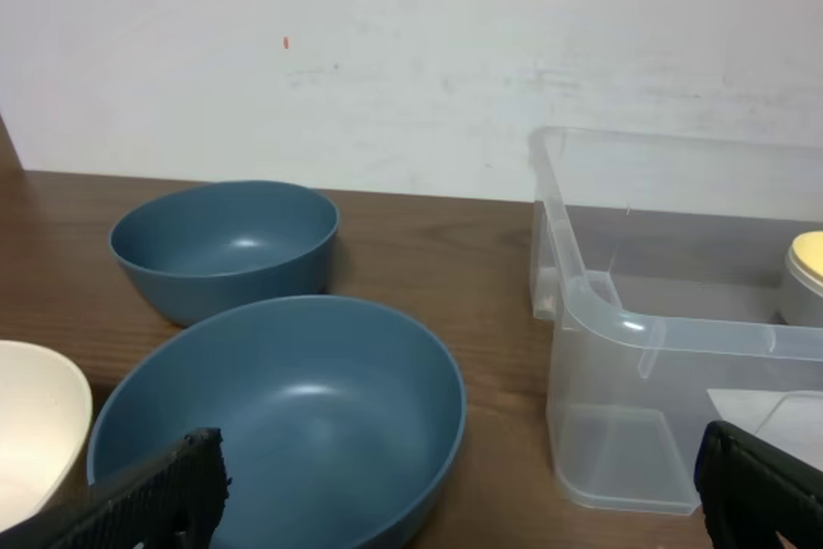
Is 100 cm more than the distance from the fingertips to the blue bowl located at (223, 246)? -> yep
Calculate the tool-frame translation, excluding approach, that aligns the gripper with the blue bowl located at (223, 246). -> 21.4 cm to the left and 10.6 cm down
